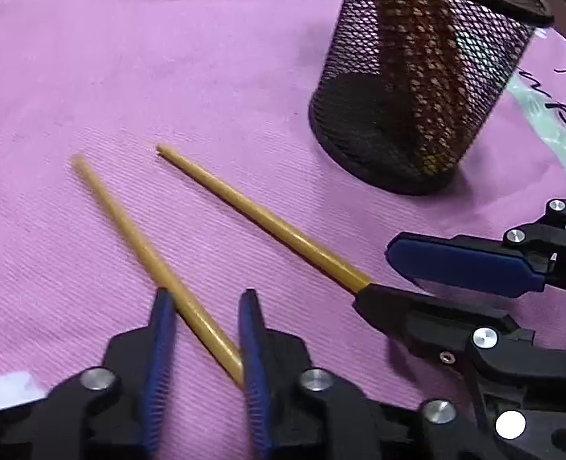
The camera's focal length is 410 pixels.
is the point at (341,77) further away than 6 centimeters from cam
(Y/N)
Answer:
Y
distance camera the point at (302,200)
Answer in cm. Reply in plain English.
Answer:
The camera sees the point at (302,200) at a depth of 15.0 centimeters.
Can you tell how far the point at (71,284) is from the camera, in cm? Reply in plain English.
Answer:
In this image, the depth of the point at (71,284) is roughly 11.2 centimeters.
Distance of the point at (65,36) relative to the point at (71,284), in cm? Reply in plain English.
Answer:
Measured in 3D, the distance from the point at (71,284) to the point at (65,36) is 14.6 centimeters.
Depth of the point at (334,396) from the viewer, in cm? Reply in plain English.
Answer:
In this image, the depth of the point at (334,396) is roughly 7.9 centimeters.
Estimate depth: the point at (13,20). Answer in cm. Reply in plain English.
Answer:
The distance between the lens and the point at (13,20) is 17.7 centimeters.
